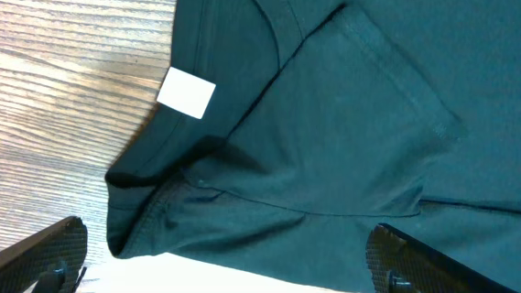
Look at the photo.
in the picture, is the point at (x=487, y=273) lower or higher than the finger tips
Lower
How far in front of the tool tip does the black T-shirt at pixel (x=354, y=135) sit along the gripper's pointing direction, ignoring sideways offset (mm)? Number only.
138
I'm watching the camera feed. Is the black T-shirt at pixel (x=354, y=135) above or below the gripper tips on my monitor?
Above
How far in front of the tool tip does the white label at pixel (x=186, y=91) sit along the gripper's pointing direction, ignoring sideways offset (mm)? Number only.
131
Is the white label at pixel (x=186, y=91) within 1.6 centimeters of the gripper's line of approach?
No
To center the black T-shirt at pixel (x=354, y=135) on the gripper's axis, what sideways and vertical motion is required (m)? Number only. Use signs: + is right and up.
0.100, -0.036
